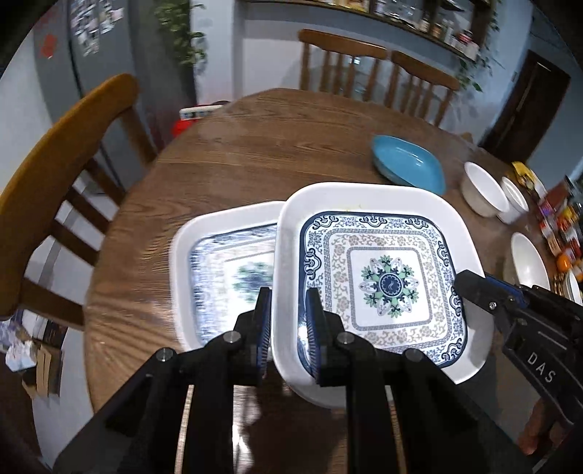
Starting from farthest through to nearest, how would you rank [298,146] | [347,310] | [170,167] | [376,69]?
[376,69] > [298,146] > [170,167] > [347,310]

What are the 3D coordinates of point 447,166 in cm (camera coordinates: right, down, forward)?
(32.1, -14.9, 36.6)

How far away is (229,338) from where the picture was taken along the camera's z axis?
76 mm

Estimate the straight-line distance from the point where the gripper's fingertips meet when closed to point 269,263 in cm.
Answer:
7.7

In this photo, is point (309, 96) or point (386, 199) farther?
point (309, 96)

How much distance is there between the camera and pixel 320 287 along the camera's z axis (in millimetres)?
134

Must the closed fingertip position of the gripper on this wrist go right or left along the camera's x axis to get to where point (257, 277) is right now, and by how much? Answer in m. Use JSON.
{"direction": "left", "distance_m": 0.032}

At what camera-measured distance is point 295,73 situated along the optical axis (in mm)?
1044

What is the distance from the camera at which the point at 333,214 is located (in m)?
0.164

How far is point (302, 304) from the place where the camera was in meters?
0.128

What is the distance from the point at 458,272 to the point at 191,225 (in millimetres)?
236

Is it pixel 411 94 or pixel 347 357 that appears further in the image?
pixel 411 94

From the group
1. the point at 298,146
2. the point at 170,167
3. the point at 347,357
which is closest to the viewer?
the point at 347,357

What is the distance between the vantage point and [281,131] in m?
0.344

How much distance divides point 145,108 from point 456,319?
1.131 m

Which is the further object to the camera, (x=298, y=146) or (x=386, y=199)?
(x=298, y=146)

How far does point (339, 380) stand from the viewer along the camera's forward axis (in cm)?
6.6

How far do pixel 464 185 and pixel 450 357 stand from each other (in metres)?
0.327

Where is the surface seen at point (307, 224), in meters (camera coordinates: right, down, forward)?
(0.010, -0.010, 0.159)

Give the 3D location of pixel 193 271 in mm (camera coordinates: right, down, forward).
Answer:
(-92, 31, 191)

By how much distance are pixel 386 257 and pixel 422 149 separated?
0.296m

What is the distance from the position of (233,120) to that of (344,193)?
0.995 ft

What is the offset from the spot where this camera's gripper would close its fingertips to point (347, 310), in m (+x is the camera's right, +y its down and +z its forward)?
(0.032, 0.008, -0.005)

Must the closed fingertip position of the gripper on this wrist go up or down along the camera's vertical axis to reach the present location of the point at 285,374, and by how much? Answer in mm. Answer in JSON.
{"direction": "down", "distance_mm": 36}

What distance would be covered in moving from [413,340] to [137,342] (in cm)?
22.5

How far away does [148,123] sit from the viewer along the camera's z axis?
0.751 m

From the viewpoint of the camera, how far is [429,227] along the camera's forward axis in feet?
0.512
